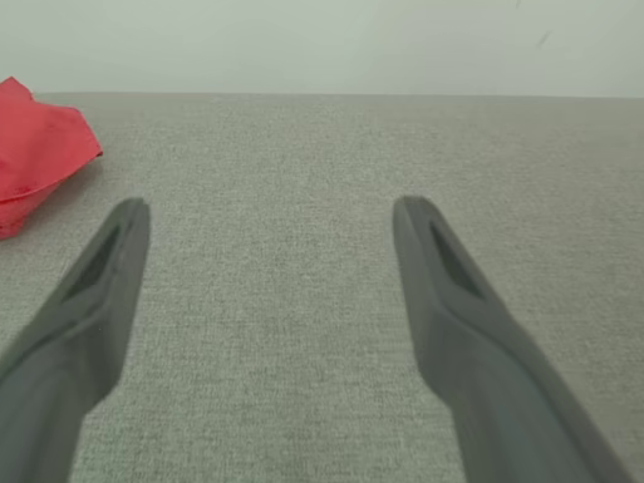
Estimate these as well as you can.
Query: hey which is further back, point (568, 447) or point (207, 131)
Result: point (207, 131)
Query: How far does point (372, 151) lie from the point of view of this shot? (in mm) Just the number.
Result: 374
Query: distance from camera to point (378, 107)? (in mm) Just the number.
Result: 437
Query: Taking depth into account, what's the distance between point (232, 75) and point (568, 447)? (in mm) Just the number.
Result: 589
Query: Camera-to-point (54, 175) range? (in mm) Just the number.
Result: 304
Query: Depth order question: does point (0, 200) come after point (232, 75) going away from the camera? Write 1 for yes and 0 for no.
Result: 0
